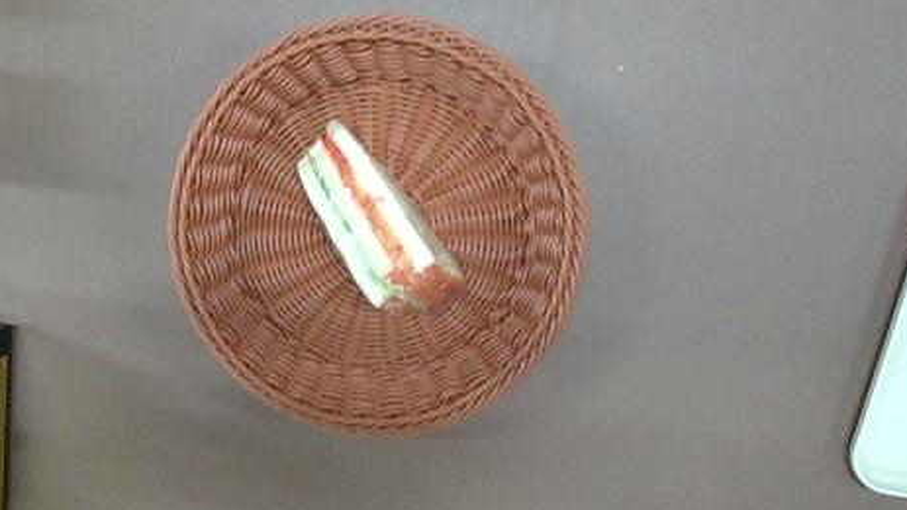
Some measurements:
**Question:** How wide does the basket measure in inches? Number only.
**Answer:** 11.4

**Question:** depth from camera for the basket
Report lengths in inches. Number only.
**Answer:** 22.9

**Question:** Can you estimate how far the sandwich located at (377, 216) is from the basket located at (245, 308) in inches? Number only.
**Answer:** 6.0

